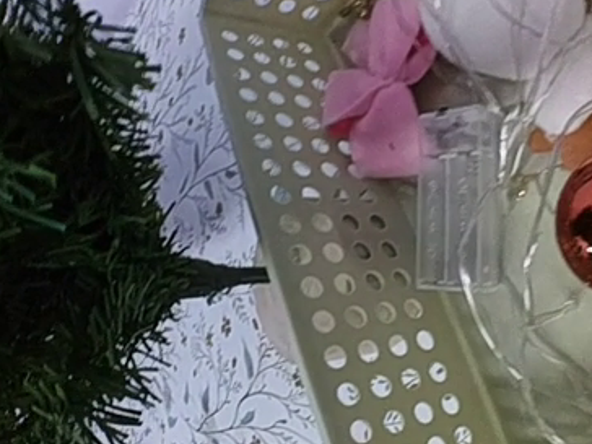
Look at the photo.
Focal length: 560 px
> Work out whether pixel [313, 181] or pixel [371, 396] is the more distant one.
pixel [313, 181]
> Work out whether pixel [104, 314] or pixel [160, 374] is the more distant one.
pixel [160, 374]
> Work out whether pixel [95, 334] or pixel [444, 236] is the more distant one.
pixel [444, 236]
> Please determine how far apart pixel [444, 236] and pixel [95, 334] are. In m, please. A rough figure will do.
approx. 0.14 metres
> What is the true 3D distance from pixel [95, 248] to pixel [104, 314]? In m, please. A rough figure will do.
approx. 0.02 metres
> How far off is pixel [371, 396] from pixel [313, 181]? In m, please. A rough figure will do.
approx. 0.10 metres
